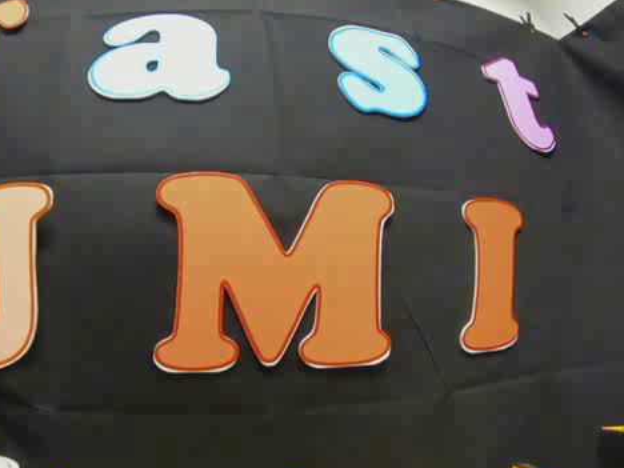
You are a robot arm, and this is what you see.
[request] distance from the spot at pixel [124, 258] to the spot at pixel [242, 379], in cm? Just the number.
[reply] 27.2
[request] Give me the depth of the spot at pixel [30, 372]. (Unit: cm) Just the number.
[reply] 50.2
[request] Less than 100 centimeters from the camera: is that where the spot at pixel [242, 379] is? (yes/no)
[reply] Yes
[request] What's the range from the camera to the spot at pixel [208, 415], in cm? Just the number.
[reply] 57.9
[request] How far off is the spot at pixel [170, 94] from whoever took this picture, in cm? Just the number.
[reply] 66.3
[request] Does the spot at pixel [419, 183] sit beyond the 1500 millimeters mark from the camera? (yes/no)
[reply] No
